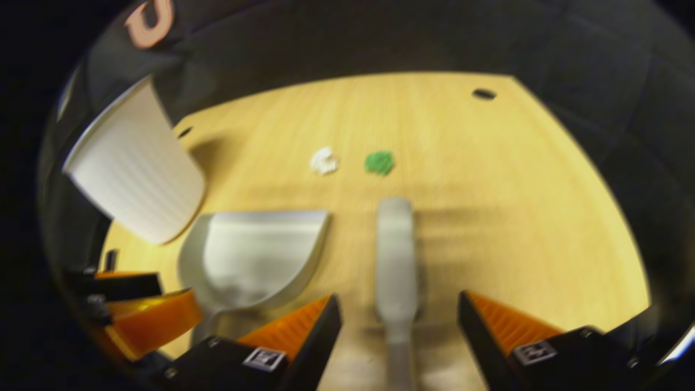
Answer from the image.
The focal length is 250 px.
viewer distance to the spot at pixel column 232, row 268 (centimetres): 25.7
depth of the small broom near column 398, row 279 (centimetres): 18.3
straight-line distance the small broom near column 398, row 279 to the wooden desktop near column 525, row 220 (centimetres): 18.4
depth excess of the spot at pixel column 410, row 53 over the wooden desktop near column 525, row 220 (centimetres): 22.8
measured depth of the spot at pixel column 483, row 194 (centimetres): 26.9
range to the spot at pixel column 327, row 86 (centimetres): 54.7
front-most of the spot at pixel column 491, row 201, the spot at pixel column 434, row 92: spot at pixel column 491, row 201
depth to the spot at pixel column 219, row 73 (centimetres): 52.4
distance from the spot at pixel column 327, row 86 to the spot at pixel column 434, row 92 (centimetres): 26.5
